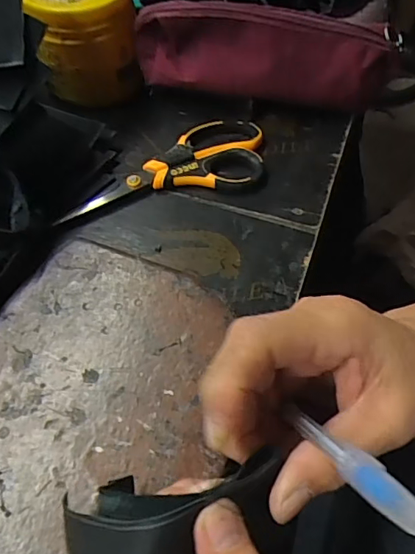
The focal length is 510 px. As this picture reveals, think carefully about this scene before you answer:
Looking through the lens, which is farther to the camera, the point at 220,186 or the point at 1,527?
the point at 220,186

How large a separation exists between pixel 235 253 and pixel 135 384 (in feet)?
0.44

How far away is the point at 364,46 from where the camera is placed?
422mm

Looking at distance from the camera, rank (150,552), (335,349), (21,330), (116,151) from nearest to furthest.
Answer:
(150,552), (335,349), (21,330), (116,151)

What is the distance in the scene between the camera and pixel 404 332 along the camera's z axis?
211 millimetres

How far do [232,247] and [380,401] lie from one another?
0.21 metres

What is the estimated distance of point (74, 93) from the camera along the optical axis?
1.569 ft

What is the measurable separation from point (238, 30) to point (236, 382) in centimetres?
34.0

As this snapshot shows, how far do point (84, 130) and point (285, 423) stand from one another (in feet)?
1.04

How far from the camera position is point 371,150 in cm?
150.3

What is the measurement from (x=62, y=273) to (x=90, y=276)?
0.02 m

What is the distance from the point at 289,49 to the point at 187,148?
4.64 inches

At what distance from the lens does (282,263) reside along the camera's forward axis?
1.261 feet

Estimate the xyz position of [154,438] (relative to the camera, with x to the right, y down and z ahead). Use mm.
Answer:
(-30, 92, 287)

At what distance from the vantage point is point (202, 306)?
1.108 ft

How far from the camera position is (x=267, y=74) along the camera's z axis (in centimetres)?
44.6

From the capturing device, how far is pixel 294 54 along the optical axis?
43.2 cm

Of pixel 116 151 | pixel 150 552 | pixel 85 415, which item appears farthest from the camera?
pixel 116 151

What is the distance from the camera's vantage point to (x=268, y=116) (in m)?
0.48

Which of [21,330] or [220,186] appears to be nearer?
[21,330]

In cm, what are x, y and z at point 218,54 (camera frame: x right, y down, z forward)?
(0.9, -18.8, 43.8)

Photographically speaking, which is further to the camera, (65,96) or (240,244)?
(65,96)

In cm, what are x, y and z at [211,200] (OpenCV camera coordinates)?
(0.4, -6.3, 42.5)
